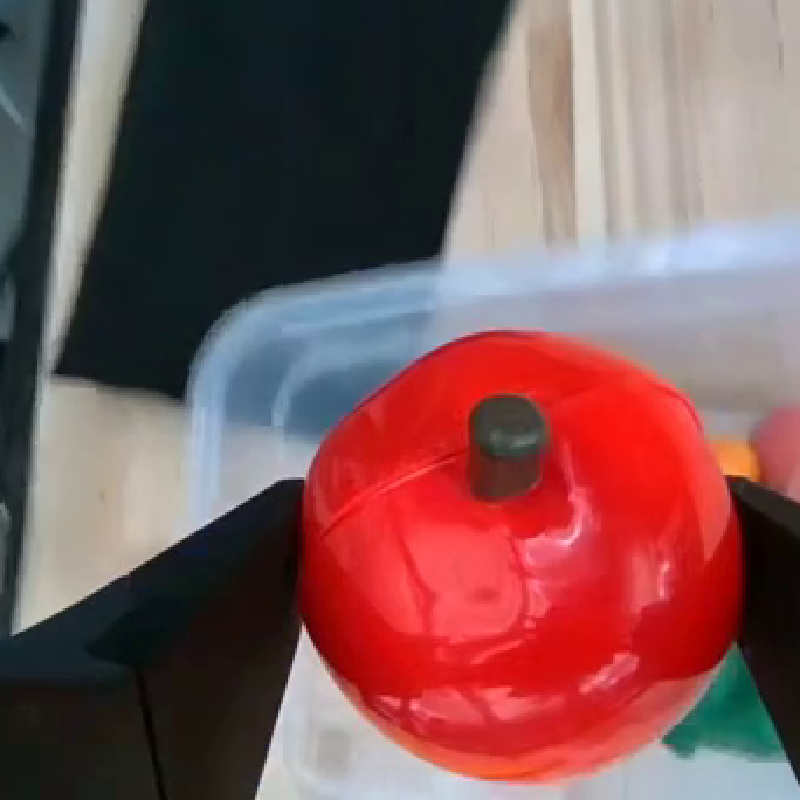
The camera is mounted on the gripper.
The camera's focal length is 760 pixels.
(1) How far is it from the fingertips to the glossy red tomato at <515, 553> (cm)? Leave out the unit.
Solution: 3.1
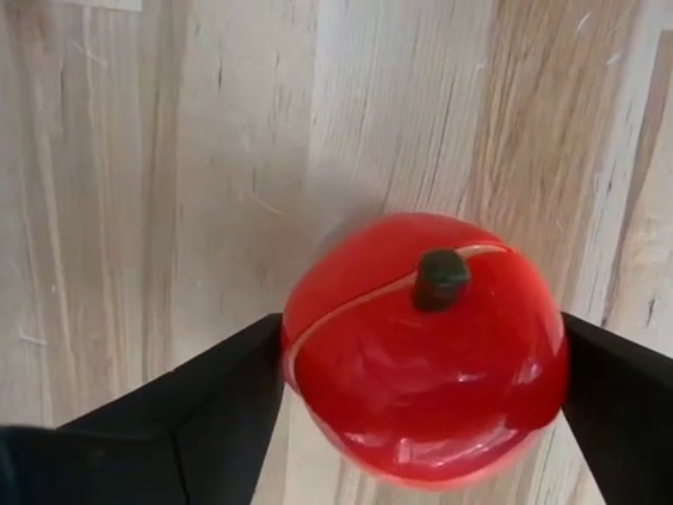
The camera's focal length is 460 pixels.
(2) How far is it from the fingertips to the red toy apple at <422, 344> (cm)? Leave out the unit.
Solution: 2.7
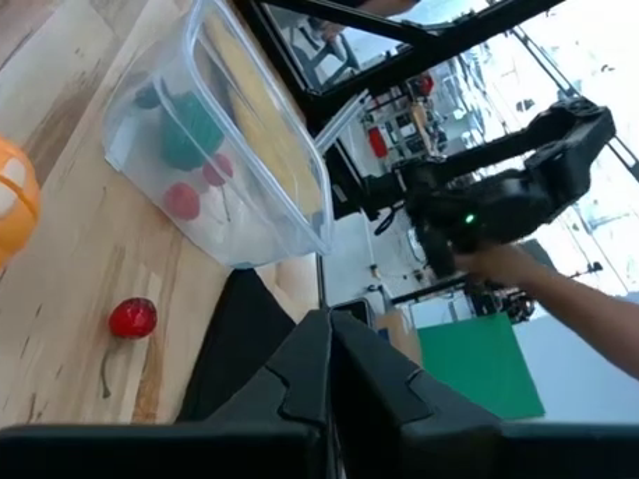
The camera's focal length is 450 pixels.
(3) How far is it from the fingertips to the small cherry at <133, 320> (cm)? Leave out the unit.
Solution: 14.8
